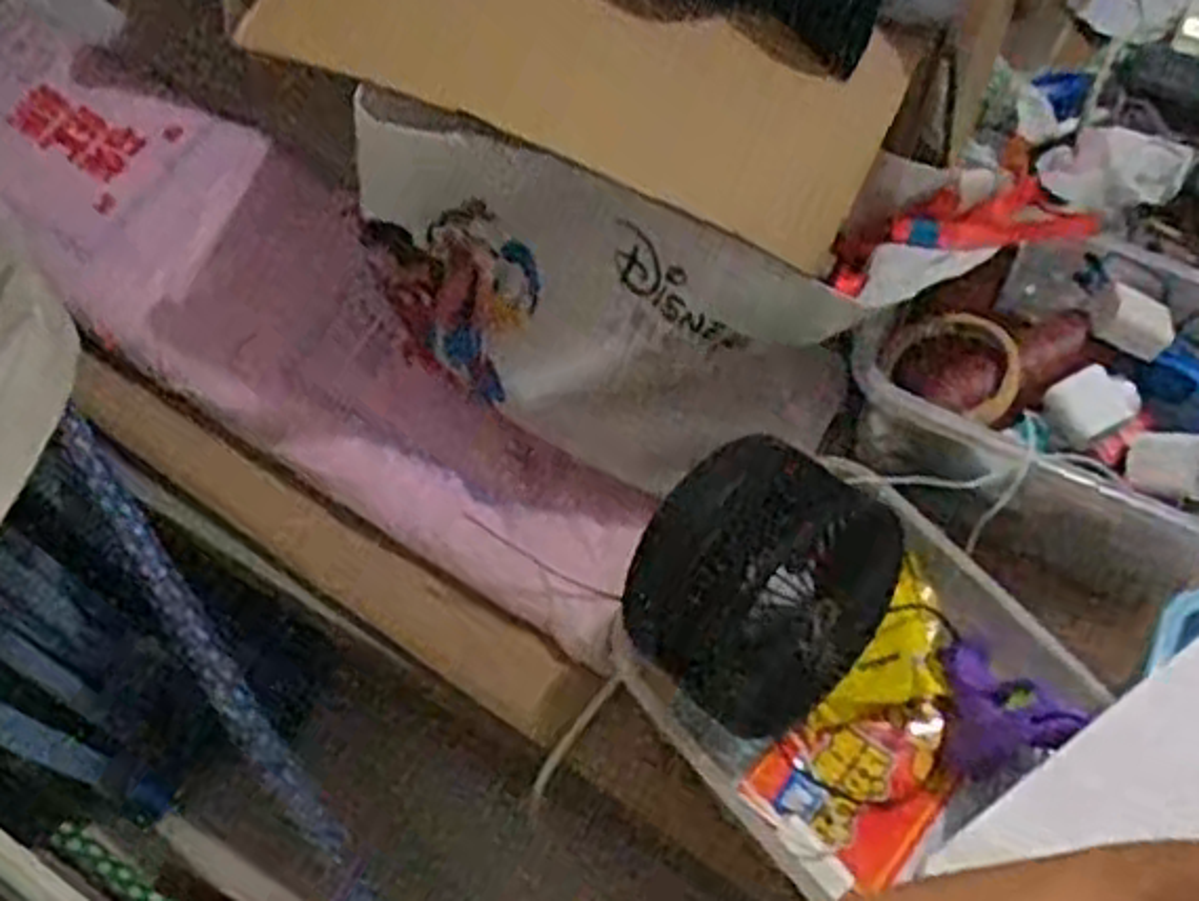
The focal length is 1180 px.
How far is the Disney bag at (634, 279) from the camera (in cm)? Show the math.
Edges: (355, 158), (846, 390)
Physical size: about 34.9 cm
Size in the image = sqrt((846 - 355)^2 + (390 - 158)^2) = 543 px
Depth = focal length * physical size / size in the image = 1180 * 34.9 / 543 = 75.8 cm
